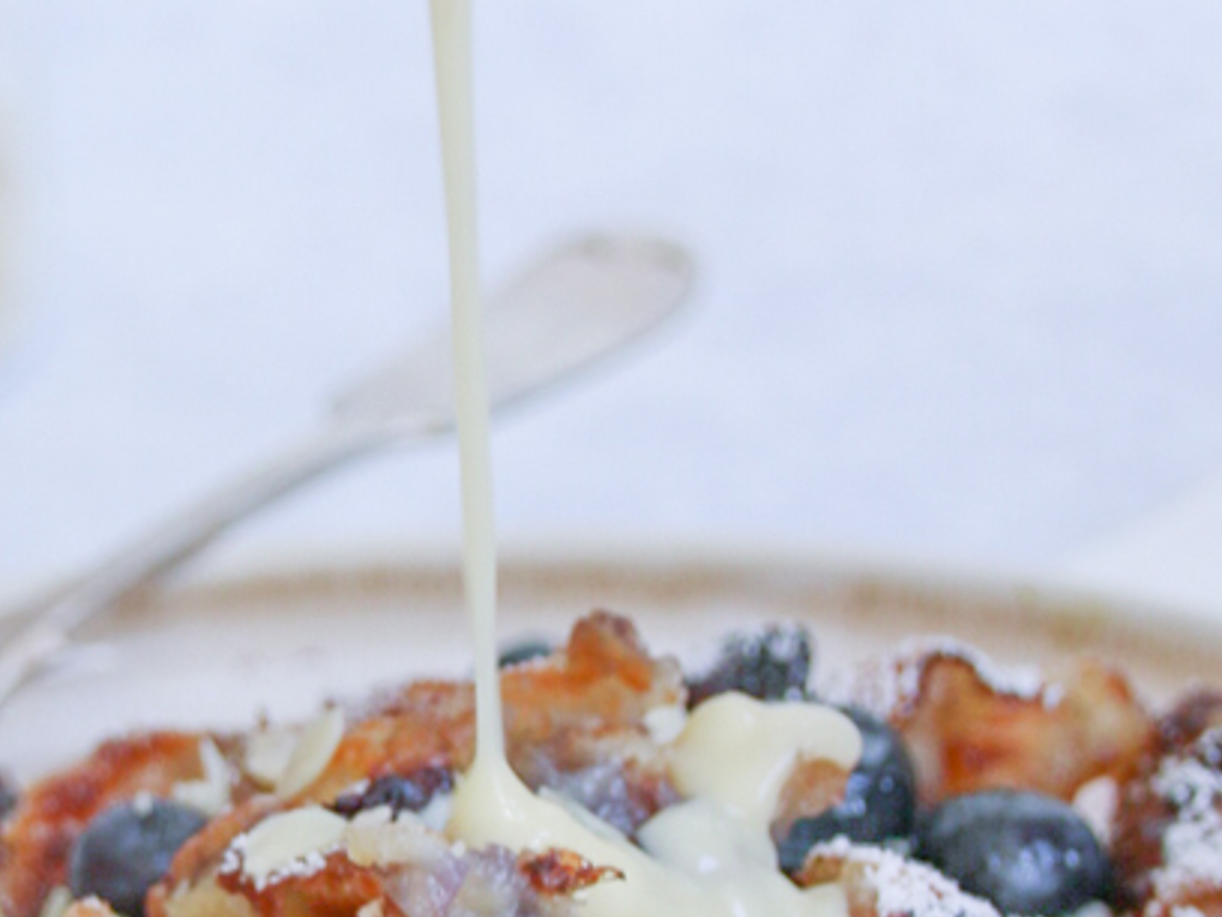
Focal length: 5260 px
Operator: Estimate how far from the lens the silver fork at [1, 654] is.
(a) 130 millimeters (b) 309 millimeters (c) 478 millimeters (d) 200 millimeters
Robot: c
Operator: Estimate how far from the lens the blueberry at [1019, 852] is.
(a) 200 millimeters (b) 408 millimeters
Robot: b
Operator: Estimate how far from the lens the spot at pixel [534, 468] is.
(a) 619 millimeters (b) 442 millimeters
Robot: a
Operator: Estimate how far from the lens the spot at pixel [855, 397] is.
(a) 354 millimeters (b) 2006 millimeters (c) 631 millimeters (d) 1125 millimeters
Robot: c
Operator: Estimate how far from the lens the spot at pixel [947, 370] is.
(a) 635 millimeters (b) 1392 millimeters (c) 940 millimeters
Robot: a
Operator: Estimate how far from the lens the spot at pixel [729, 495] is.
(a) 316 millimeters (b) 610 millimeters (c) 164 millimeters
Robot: b
